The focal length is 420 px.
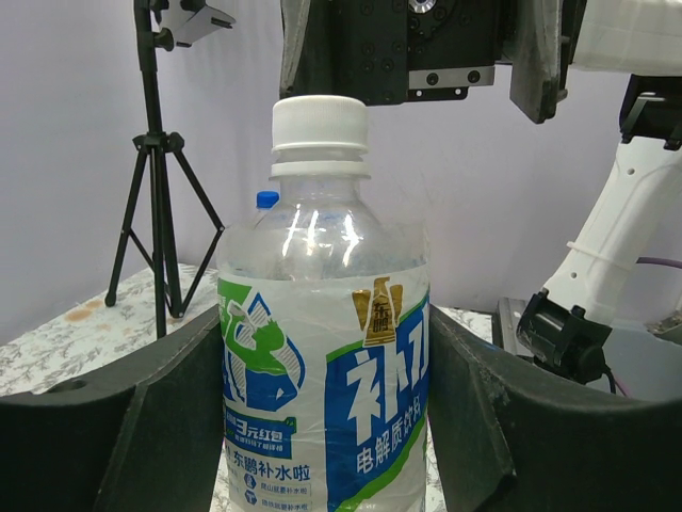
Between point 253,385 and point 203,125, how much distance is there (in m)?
0.82

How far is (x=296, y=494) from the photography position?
11.2cm

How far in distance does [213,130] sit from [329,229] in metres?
0.80

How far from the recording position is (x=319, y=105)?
11.6cm

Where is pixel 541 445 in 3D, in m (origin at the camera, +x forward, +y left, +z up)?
(0.060, -0.030, -0.027)

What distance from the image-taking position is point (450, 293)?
2.677 ft

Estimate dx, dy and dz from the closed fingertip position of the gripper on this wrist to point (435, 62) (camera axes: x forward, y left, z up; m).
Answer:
(0.058, -0.053, 0.117)

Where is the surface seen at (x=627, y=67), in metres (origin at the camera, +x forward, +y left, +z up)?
(0.343, -0.244, 0.159)

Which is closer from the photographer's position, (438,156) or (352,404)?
(352,404)

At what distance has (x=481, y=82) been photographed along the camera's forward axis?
0.677 ft

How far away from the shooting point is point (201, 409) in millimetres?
105

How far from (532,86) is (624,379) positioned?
0.61 m

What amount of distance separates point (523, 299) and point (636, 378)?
0.23 m

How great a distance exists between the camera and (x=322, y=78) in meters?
0.18

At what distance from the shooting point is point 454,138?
0.71 m

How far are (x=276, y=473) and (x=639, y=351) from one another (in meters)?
0.74

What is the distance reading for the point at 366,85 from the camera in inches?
8.24

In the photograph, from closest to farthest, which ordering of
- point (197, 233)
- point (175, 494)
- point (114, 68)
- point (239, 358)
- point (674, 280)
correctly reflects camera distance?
1. point (175, 494)
2. point (239, 358)
3. point (674, 280)
4. point (114, 68)
5. point (197, 233)

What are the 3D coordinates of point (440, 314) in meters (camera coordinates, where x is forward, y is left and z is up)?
(0.128, -0.033, -0.017)

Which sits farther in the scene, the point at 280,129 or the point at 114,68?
the point at 114,68

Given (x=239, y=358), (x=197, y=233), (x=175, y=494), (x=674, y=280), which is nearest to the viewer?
(x=175, y=494)

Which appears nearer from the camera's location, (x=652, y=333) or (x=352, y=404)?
(x=352, y=404)

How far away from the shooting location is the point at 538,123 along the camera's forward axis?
135mm

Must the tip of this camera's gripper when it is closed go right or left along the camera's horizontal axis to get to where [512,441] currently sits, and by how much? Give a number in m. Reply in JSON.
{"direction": "right", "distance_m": 0.032}

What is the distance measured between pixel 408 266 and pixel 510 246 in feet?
2.33

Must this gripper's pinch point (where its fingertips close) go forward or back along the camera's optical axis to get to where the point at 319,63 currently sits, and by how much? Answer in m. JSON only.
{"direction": "forward", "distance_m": 0.026}

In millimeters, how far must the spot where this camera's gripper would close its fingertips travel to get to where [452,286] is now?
701
